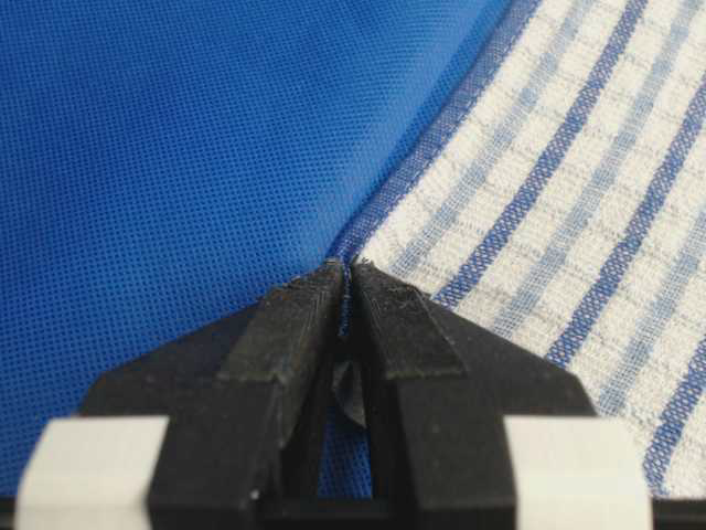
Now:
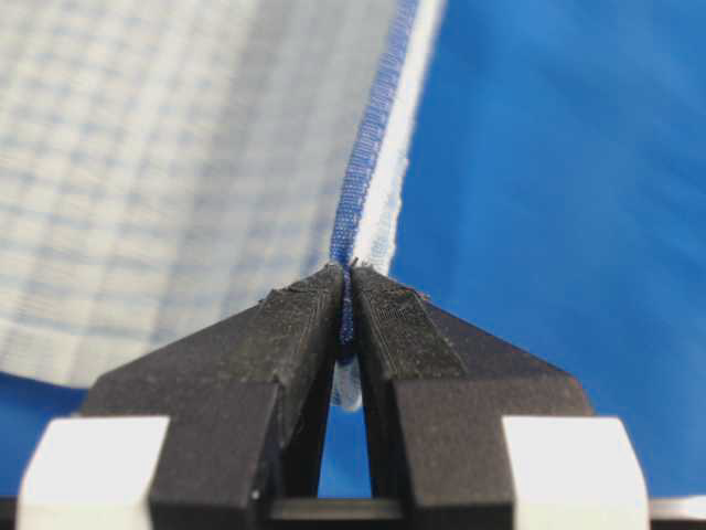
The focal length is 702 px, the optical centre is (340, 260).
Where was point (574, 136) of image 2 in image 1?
out of view
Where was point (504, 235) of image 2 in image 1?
out of view
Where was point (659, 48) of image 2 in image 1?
out of view
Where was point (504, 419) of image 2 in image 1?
on the gripper
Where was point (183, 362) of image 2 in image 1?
on the gripper
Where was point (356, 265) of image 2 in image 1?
moved
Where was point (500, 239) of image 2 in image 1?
out of view
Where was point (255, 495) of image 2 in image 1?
on the gripper
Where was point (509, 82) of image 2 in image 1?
out of view
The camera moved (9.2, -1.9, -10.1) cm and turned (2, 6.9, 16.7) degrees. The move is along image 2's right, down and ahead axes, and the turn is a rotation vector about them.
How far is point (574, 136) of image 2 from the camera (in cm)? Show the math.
Match in image 1: out of view, so can't triangulate
Depth by eye: about 29.2 cm
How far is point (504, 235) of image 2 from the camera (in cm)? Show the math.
Match in image 1: out of view, so can't triangulate
Depth by eye: about 27.5 cm
